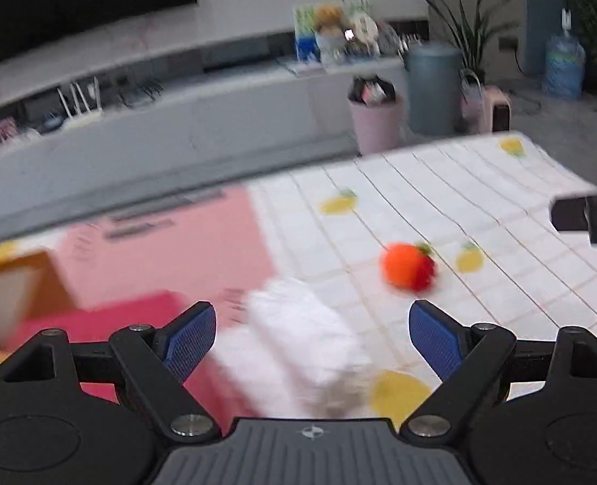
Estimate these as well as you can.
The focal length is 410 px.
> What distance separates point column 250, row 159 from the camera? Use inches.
67.4 in.
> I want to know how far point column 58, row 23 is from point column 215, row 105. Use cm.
83.8 cm.
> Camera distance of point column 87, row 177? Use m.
1.601 m.
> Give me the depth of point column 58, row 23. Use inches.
52.6 in.
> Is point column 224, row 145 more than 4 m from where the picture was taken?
No.
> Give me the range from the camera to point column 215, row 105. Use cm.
158.9 cm.
